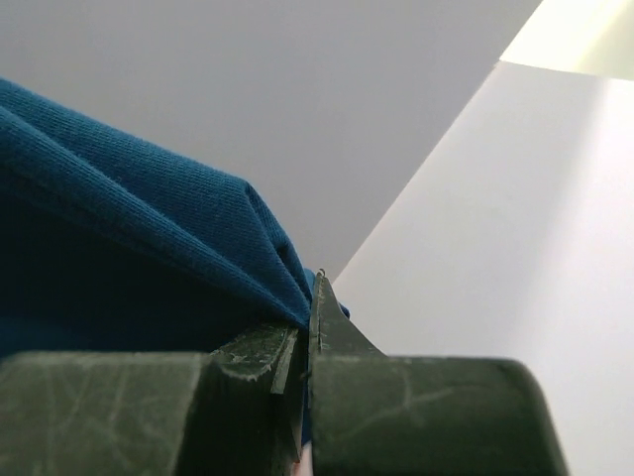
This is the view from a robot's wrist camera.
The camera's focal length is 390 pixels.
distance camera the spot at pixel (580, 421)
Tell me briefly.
Roughly 0.377 m from the viewpoint.
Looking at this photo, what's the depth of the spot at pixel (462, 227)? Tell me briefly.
0.608 m, roughly.
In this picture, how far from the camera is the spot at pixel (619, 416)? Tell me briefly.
I'd estimate 0.357 m.
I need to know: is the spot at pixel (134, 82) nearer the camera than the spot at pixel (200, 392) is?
no
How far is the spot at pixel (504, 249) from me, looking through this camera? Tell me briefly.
Its depth is about 0.529 m.
